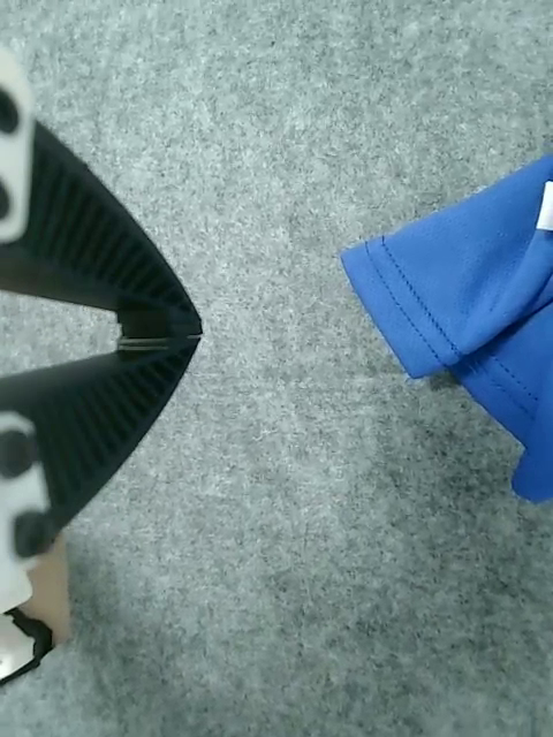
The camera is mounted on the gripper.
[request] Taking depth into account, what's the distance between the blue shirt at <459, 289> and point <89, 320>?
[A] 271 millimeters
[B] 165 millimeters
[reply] [B] 165 millimeters
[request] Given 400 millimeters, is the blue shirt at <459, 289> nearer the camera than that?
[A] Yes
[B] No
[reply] [A] Yes
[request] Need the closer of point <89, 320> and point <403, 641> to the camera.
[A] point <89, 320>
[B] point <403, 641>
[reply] [B] point <403, 641>
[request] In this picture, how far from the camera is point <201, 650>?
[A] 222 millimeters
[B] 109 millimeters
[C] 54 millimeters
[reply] [A] 222 millimeters
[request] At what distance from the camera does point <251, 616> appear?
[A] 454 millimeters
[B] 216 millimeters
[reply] [B] 216 millimeters
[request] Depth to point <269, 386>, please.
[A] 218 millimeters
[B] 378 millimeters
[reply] [A] 218 millimeters
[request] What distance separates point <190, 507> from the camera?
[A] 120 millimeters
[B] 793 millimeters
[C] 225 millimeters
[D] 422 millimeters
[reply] [C] 225 millimeters
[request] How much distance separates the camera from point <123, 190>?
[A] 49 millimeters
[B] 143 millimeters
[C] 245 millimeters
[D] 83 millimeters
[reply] [C] 245 millimeters
